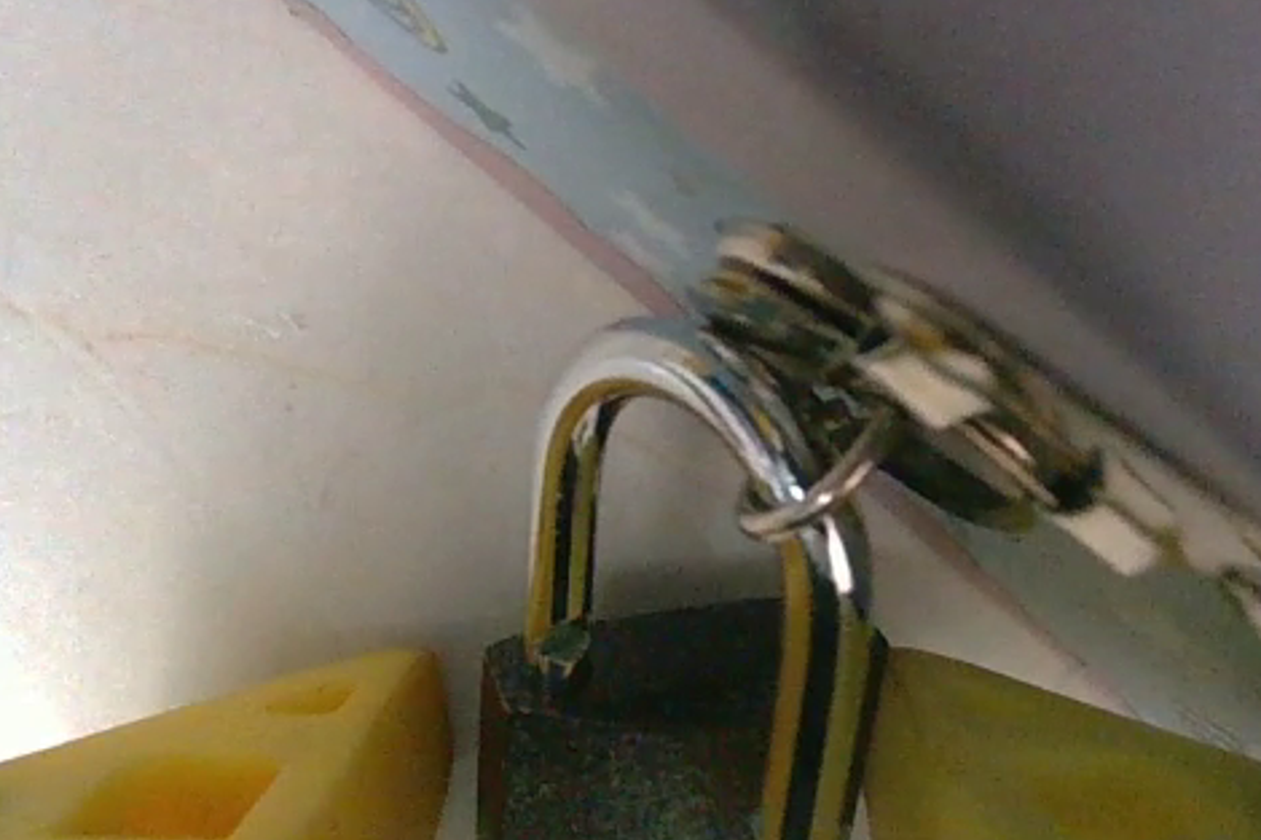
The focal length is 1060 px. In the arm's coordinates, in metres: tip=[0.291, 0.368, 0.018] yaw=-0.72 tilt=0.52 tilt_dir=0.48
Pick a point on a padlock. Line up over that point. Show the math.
Padlock: at (647, 814)
Going straight down, the gripper lands at: (651, 696)
Offset right in the picture ~ -0.003 m
Offset up in the picture ~ -0.003 m
Picture right, in the arm's axes = (cos(yaw), sin(yaw)) = (cos(-0.72), sin(-0.72)) = (0.752, -0.659)
Picture up, in the arm's axes = (-sin(yaw), cos(yaw)) = (0.659, 0.752)
Move = offset right * picture right + offset up * picture up = -0.003 * (0.752, -0.659) + (-0.003) * (0.659, 0.752) = (-0.004, 0.000) m
Target = tip + move = (0.291, 0.368) + (-0.004, 0.000) = (0.287, 0.368) m
Length of the move = sqrt((-0.004)**2 + 0.000**2) = 0.004 m
Lined up before the move (within 0.02 m)? 0.004 < 0.02, so yes
